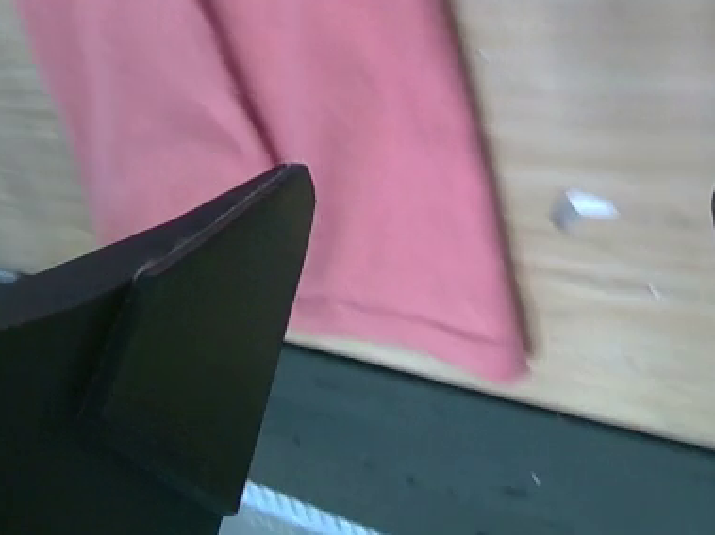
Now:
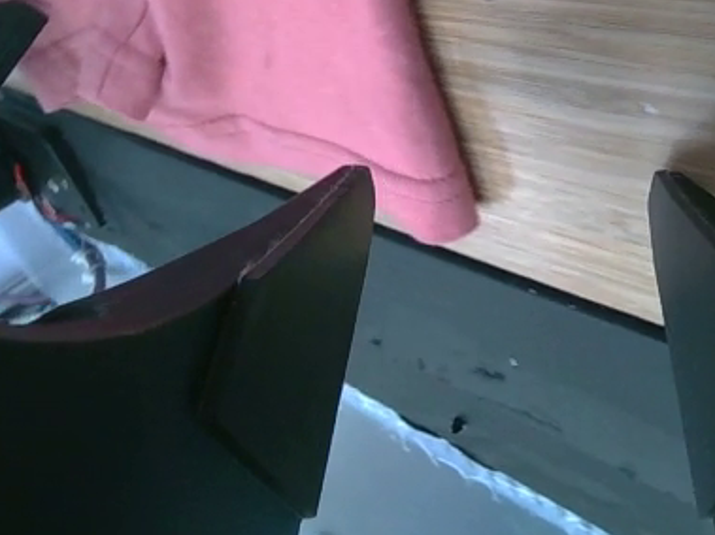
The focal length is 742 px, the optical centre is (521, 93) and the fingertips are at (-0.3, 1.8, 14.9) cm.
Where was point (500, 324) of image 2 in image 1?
[528, 449]
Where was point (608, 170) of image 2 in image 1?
[628, 331]
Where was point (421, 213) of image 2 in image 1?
[481, 362]
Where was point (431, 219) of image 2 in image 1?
[486, 366]
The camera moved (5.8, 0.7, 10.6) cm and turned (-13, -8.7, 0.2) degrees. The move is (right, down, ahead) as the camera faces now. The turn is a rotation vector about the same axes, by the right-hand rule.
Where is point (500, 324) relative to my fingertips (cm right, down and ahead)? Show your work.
Same point in image 1: (528, 449)
Lens distortion: small
With the camera's turn undone = (528, 449) rotated by (13, 8.7, -0.2) degrees = (638, 262)
Disparity in x = 638 - 500 = 138 px
Pixels from centre = 638 - 521 = 117 px
Depth = (focal length · move right - pixels from centre · move ahead) / disparity = (742 · 5.8 - 117 · 10.6) / 138 = (4303.6 - 1240.2) / 138 = 3063.4 / 138 = 22.2 cm
Right of the camera = (x - centre x) · depth / focal length = (500 - 521) · 22.2 / 742 = -0.6 cm
Down from the camera = (y - centre y) · depth / focal length = (324 - 93) · 22.2 / 742 = 6.9 cm
From the fingertips = (right, down, depth) - fingertips = (-0.6, 6.9, 22.2) - (-0.3, 1.8, 14.9) = (-0.3, 5.1, 7.3) cm
Between the fingers? no
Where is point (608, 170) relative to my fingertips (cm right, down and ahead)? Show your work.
Same point in image 1: (628, 331)
Lens distortion: small
With the camera's turn undone = (628, 331) rotated by (13, 8.7, -0.2) degrees = (740, 159)
Disparity in x = 740 - 608 = 132 px
Pixels from centre = 740 - 521 = 219 px
Depth = (focal length · move right - pixels from centre · move ahead) / disparity = (742 · 5.8 - 219 · 10.6) / 132 = (4303.6 - 2321.4) / 132 = 1982.2 / 132 = 15.0 cm
Right of the camera = (x - centre x) · depth / focal length = (608 - 521) · 15.0 / 742 = 1.8 cm
Down from the camera = (y - centre y) · depth / focal length = (170 - 93) · 15.0 / 742 = 1.6 cm
From the fingertips = (right, down, depth) - fingertips = (1.8, 1.6, 15.0) - (-0.3, 1.8, 14.9) = (2.1, -0.2, 0.1) cm
Between the fingers? maybe
